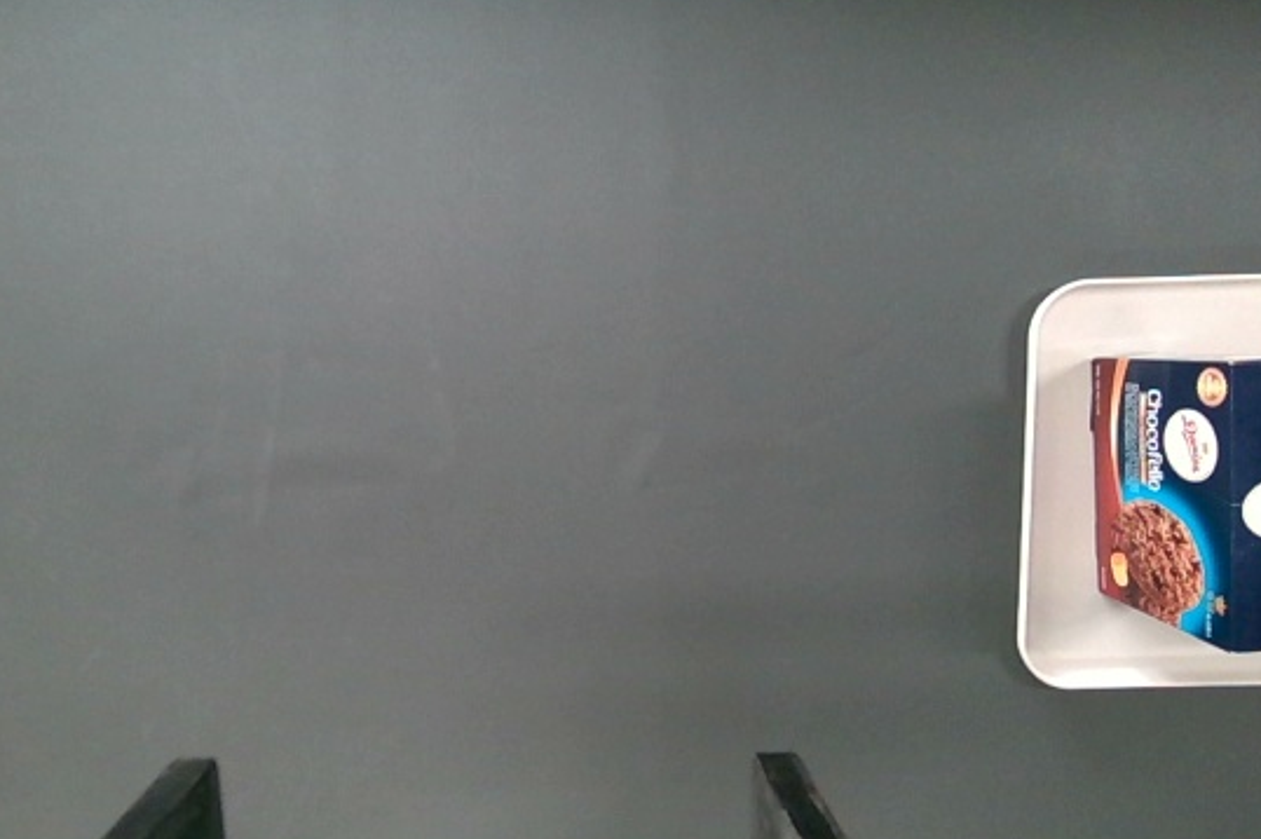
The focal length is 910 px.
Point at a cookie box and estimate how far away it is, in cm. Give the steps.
Position in the image: (1196, 498)
Edges: (1189, 362), (1189, 633)
Apparent size = 633 - 362 = 271 px
Physical size ≈ 15.2 cm
Distance = focal length * physical size / apparent size = 910 * 15.2 / 271 = 51.0 cm
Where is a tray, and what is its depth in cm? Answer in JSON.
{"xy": [1055, 479], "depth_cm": 58.8}
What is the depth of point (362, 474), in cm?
60.3
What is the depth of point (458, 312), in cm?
58.7
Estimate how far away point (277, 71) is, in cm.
57.0
